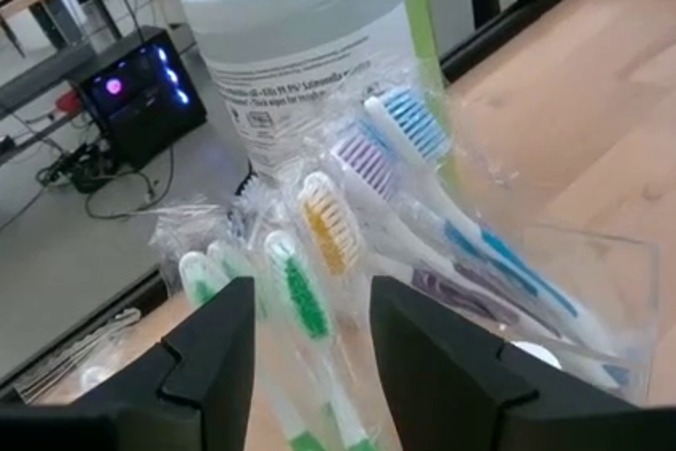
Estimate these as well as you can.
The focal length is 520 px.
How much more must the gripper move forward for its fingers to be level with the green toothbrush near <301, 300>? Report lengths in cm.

2.6

